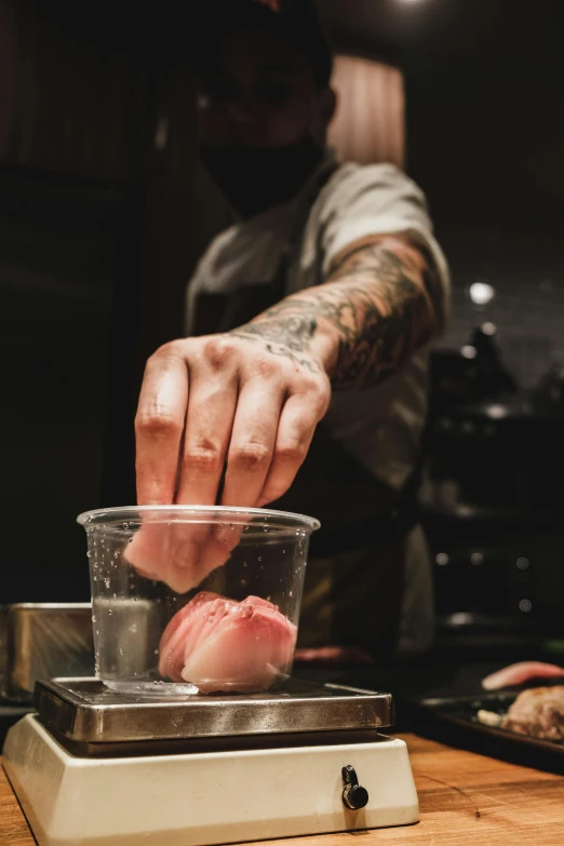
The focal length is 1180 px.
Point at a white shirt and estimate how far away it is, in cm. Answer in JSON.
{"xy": [310, 259], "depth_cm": 169.9}
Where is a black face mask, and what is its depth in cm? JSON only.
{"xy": [262, 173], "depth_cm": 173.2}
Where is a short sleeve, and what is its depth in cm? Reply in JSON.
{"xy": [375, 212], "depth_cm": 159.0}
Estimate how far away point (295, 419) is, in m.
1.032
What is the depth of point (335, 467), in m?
1.655
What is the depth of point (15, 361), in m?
1.416
